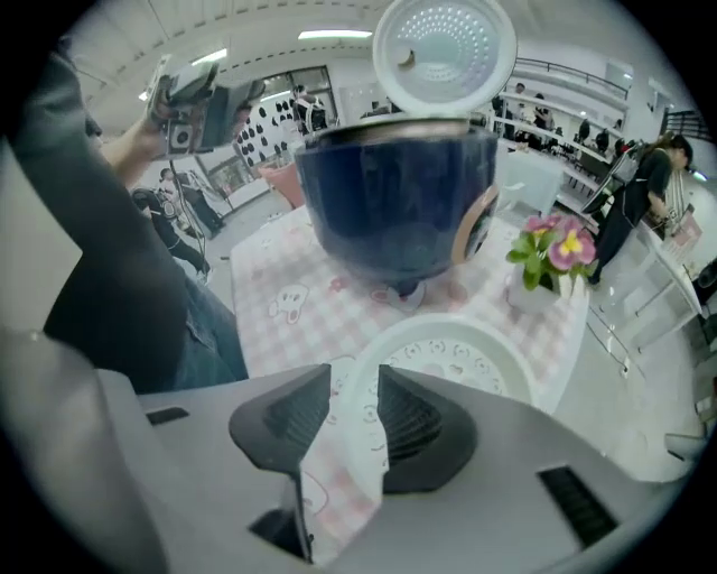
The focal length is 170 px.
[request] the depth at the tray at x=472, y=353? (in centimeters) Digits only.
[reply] 19.5
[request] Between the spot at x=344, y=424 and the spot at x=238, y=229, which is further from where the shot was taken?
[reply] spot at x=238, y=229
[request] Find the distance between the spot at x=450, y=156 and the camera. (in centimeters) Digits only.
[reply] 11.7
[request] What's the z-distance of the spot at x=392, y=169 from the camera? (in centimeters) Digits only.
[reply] 13.4
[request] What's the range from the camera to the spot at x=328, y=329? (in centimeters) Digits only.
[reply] 26.2
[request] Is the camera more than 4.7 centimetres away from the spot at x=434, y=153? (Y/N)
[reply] Y
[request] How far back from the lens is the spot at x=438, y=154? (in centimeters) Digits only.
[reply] 11.6
